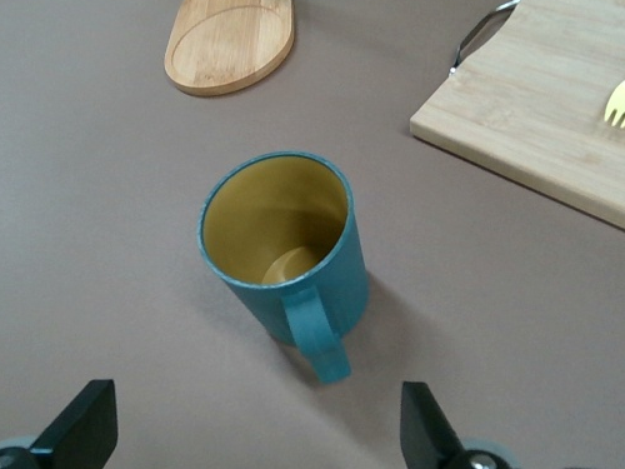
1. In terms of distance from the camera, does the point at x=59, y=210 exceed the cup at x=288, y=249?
Yes.
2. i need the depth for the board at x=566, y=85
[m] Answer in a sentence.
From where the picture was taken, the board at x=566, y=85 is about 0.351 m away.
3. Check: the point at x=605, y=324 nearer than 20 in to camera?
Yes.
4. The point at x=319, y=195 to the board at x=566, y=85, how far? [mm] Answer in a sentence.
The straight-line distance between the point at x=319, y=195 and the board at x=566, y=85 is 207 mm.
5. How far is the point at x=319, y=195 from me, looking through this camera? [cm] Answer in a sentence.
Relative to the camera, the point at x=319, y=195 sits at a depth of 28.4 cm.
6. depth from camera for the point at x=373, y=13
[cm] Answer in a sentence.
The range from the camera to the point at x=373, y=13 is 47.3 cm.
